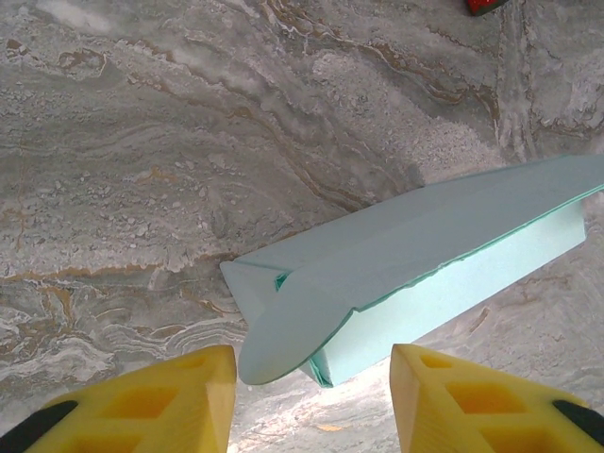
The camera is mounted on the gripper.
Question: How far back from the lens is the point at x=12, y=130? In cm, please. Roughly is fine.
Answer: I'd say 18 cm.

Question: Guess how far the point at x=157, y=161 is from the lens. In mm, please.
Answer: 204 mm from the camera.

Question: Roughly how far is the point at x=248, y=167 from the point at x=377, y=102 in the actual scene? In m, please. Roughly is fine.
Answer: roughly 0.11 m

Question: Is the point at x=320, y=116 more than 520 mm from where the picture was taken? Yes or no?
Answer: no

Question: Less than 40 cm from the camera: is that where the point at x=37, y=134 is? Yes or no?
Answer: yes

